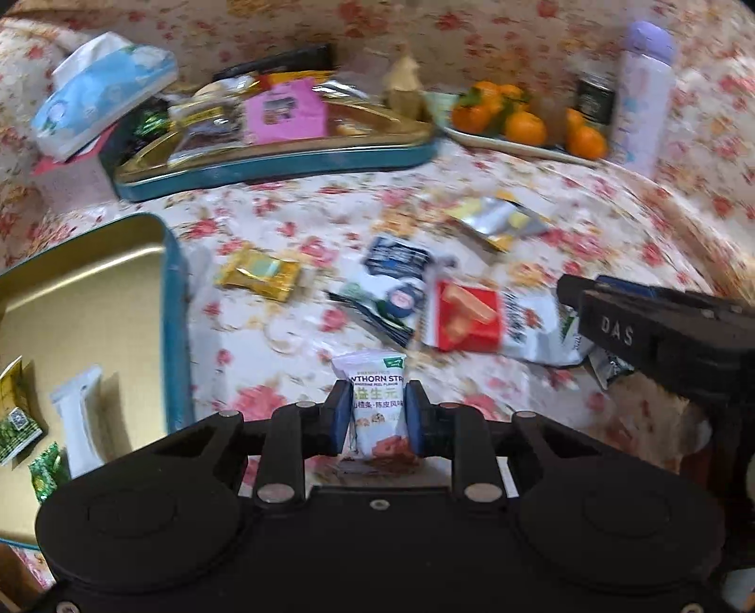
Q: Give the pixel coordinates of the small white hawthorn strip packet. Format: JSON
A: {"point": [377, 401]}
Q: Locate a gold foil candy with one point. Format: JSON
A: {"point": [259, 273]}
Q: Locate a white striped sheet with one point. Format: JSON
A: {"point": null}
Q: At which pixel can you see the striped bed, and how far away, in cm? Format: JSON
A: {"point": null, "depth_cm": null}
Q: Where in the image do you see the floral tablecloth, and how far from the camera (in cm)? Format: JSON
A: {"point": [293, 226], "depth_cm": 23.1}
